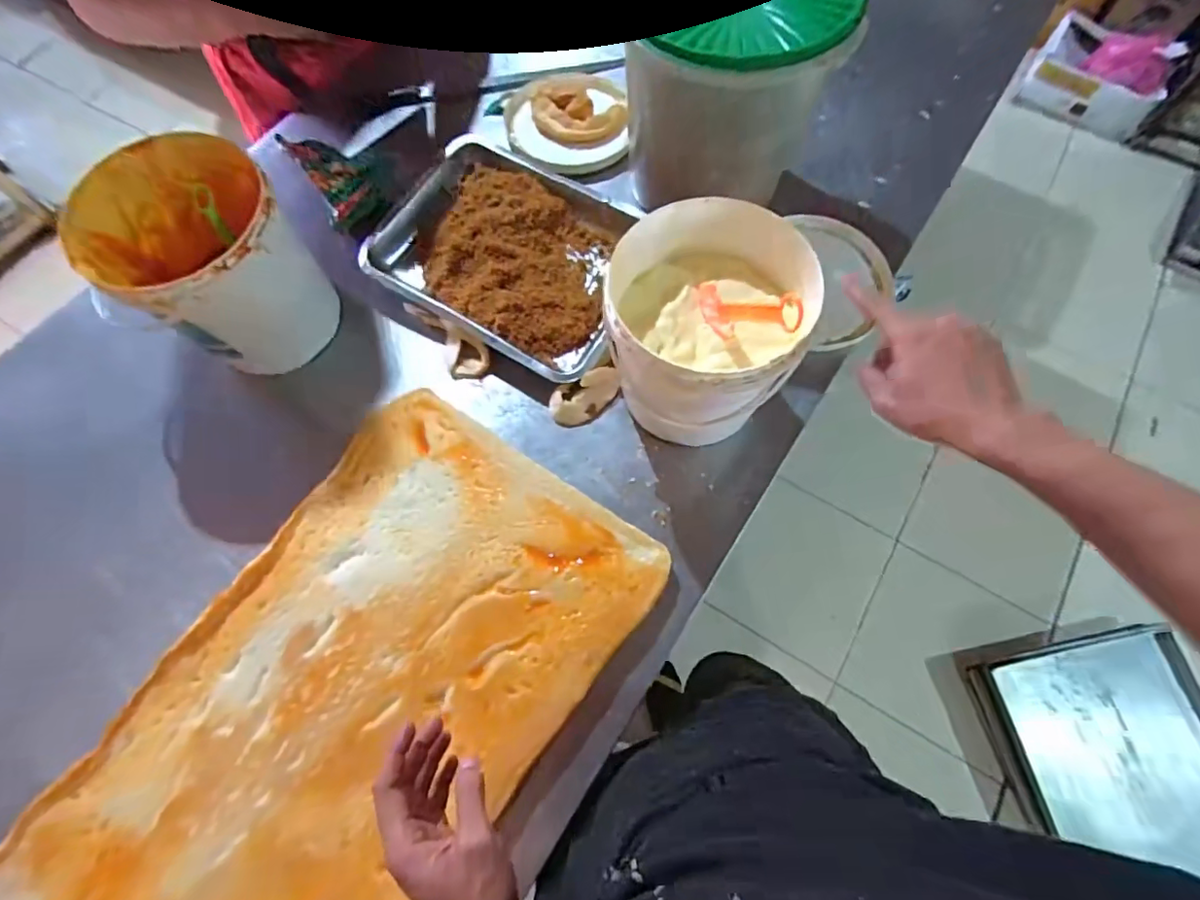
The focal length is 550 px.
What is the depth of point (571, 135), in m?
0.785
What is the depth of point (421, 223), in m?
0.697
